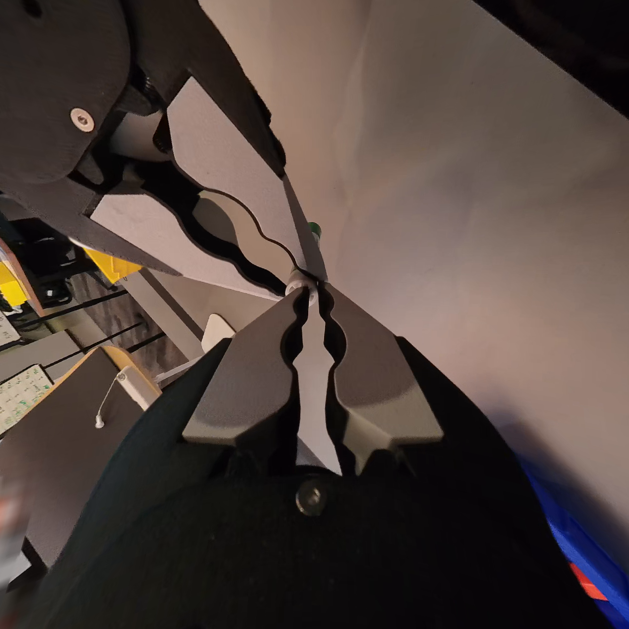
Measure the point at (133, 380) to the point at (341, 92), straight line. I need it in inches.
17.7 in
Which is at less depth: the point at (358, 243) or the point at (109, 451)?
the point at (358, 243)
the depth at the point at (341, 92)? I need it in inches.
8.6 in
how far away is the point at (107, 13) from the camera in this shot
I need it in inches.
2.7 in
